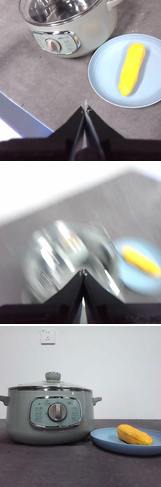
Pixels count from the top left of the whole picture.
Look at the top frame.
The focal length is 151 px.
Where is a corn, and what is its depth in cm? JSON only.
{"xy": [131, 68], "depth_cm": 33.5}
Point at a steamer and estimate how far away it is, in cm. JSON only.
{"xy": [89, 30], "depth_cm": 34.9}
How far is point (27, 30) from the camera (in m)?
0.563
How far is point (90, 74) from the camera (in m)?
0.378
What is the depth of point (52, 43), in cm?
36.0
